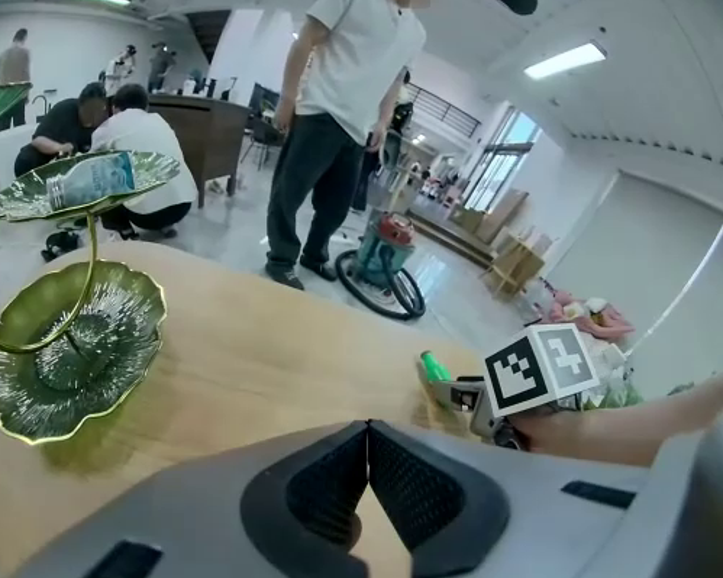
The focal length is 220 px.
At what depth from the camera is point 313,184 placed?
0.854 m

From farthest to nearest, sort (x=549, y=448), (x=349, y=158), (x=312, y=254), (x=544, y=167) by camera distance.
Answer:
(x=544, y=167), (x=312, y=254), (x=349, y=158), (x=549, y=448)

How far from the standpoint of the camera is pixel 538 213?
3096 millimetres

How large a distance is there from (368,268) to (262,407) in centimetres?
122.5

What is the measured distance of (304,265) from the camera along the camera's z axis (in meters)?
1.277

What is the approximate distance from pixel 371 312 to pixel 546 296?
2562 mm

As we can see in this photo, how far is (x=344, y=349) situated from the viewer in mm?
317

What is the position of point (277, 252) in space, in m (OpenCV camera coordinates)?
(-0.392, -0.174, 0.995)

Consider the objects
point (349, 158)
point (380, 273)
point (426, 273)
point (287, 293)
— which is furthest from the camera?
point (426, 273)

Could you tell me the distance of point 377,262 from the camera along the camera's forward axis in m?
1.360

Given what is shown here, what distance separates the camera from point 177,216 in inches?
34.59

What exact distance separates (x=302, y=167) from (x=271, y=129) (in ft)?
8.595

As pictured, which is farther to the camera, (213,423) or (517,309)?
(517,309)

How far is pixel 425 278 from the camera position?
1.934 m

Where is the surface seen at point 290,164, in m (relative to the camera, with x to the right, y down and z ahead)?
(-0.260, -0.463, 0.745)

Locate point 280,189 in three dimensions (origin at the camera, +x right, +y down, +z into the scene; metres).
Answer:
(-0.315, -0.395, 0.805)

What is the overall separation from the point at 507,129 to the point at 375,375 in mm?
7285

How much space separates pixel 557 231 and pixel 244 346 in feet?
13.330

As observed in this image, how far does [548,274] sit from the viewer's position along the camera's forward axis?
8.935 feet

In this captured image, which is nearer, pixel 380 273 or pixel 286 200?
pixel 286 200

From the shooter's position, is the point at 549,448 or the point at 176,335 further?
the point at 176,335

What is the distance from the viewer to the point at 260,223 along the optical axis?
1.531 m

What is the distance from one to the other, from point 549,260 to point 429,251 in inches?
77.22
